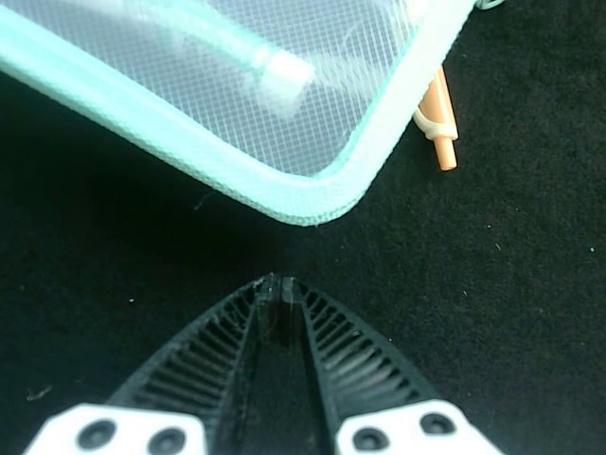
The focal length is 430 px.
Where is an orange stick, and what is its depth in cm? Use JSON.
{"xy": [442, 128], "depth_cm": 16.1}
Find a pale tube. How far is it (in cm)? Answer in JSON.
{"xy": [248, 56], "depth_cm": 16.3}
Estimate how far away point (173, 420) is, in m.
0.077
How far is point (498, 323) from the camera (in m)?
0.165
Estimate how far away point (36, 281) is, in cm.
15.0
